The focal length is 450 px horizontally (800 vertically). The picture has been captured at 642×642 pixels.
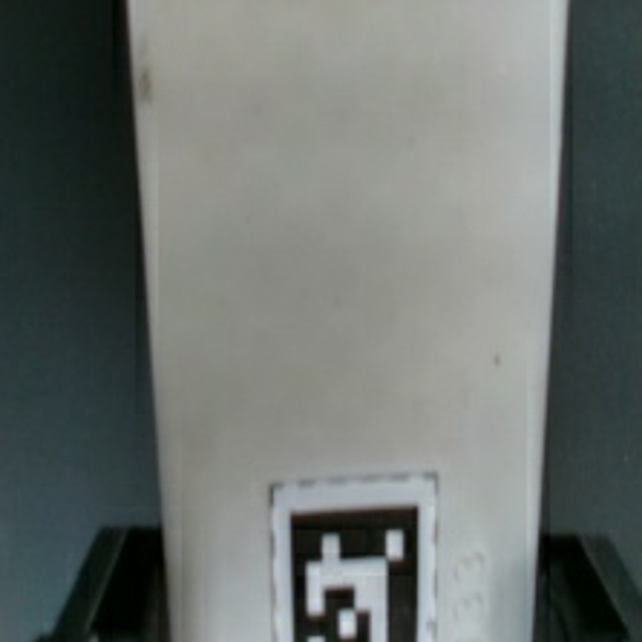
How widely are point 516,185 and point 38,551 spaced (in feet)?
0.349

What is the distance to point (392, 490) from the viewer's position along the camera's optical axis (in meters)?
0.070

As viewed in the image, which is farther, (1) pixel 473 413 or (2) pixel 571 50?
(2) pixel 571 50

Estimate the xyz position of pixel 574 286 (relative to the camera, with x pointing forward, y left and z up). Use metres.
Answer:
(0.098, -0.054, 0.004)

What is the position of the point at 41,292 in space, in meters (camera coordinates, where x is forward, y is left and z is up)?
(0.095, 0.058, 0.003)

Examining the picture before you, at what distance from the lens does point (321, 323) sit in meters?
0.065

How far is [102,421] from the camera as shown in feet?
0.325

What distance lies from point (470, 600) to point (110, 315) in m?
0.076

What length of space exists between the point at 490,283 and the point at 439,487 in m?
0.019

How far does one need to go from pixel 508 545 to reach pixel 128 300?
0.077 m

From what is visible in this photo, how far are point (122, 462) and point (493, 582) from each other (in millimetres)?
77

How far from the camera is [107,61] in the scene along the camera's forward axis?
0.293ft

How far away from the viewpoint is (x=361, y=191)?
56 millimetres

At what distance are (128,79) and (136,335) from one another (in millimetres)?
29

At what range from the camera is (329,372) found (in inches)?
2.63

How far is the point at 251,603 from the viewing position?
0.065 m

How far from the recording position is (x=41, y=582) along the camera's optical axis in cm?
10.4

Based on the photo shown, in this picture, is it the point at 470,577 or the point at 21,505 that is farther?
the point at 21,505

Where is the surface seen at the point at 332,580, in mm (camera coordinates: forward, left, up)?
(72, -2, -23)

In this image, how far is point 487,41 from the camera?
0.056m

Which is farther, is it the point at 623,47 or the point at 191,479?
the point at 623,47
